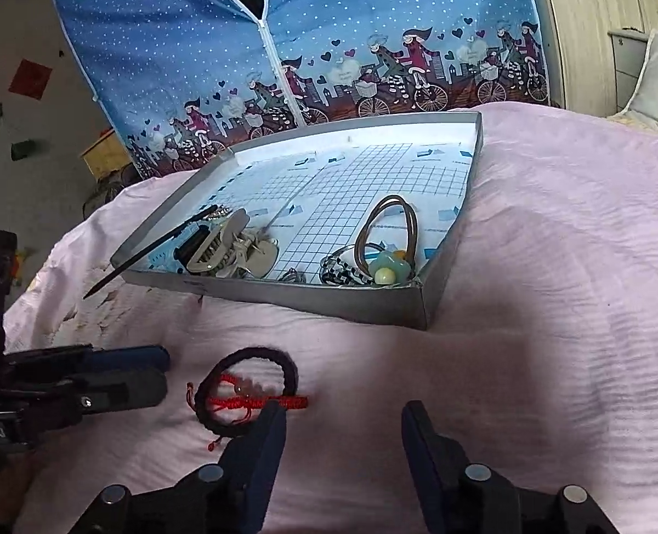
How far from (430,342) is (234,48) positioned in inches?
41.50

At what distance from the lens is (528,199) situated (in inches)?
7.57

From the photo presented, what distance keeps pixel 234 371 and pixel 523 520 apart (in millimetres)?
158

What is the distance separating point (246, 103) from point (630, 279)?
1.077 metres

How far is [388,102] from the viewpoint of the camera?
888mm

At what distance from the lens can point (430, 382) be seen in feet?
0.435

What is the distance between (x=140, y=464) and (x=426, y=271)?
181 mm

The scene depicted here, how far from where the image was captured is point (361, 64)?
2.700ft

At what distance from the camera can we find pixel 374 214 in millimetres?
232

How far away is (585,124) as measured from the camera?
244 mm

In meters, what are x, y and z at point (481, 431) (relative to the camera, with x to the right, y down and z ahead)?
(0.059, 0.061, 0.108)

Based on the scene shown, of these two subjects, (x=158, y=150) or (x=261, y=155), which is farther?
(x=158, y=150)

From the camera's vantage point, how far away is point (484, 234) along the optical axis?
194 millimetres

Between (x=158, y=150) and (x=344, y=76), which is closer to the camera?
(x=344, y=76)

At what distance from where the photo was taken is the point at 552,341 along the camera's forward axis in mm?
125

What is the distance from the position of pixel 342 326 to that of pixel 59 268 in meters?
0.523

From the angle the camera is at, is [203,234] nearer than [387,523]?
No

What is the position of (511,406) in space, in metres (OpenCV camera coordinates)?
(0.073, 0.053, 0.111)

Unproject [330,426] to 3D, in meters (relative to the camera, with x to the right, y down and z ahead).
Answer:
(0.000, 0.067, 0.131)

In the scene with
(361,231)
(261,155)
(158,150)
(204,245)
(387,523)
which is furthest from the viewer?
(158,150)

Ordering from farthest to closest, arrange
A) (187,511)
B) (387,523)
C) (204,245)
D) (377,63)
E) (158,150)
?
(158,150) → (377,63) → (204,245) → (387,523) → (187,511)

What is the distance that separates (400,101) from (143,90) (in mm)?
884

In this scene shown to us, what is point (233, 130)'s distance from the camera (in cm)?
103.6
